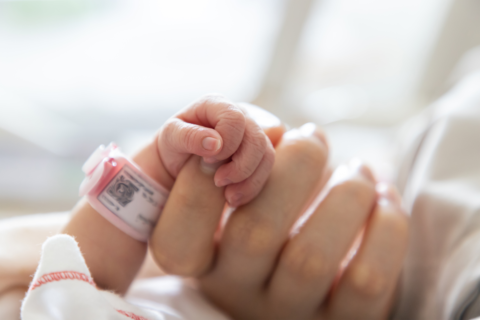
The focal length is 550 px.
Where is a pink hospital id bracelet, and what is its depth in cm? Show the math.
Position in the image: (123, 192)
Edges: (91, 155), (152, 229)
Apparent size = √((152 − 91)² + (229 − 155)²) = 96 px
Physical size ≈ 2.8 cm
Distance = focal length × physical size / apparent size = 550 × 2.8 / 96 = 16.0 cm
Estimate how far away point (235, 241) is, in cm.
16.2
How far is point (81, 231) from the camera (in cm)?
16.1
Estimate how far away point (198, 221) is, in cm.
15.6
